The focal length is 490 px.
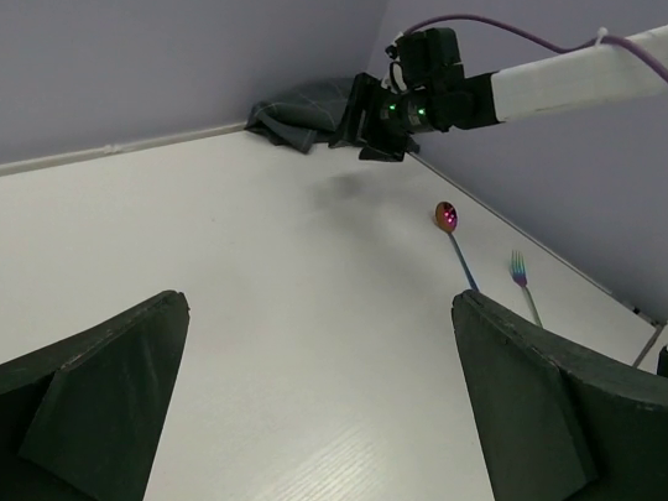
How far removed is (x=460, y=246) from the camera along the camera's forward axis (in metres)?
0.76

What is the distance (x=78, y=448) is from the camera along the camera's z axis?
89 mm

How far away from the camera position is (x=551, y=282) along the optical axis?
0.75 metres

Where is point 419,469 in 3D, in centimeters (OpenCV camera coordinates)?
(8.3, 21.1, 46.7)

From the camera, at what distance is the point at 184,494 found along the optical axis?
15.76 inches

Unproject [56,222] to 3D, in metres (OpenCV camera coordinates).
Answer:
(-0.338, -0.035, 0.588)

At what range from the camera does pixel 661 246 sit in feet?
2.43

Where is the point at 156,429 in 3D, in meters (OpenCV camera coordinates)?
(-0.046, 0.047, 0.127)

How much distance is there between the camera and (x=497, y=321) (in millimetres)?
112

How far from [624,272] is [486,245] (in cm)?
23.9

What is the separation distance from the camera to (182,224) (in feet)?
2.09

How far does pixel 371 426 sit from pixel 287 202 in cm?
36.5

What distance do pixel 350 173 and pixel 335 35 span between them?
0.28 m

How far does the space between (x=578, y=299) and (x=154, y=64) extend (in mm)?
726

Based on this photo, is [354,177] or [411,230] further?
[354,177]

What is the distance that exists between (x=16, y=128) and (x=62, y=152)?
0.07m

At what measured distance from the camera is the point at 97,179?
666mm

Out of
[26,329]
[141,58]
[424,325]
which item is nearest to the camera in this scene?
[26,329]

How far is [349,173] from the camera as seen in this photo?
840 millimetres

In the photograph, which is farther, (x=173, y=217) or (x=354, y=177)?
(x=354, y=177)

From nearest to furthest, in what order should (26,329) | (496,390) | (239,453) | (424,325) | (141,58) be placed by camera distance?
1. (496,390)
2. (239,453)
3. (26,329)
4. (424,325)
5. (141,58)

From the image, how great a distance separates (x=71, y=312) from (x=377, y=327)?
33.7cm

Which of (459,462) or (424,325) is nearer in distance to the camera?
(459,462)
